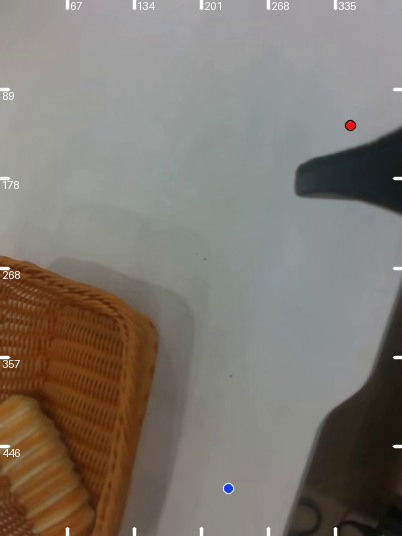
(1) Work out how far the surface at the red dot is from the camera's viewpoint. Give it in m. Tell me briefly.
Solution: Depth: 0.411 m.
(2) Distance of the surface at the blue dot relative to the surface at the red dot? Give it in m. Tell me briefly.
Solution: Estimated: 0.320 m.
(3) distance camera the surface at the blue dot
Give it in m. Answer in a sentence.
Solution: Its depth is about 0.442 m.
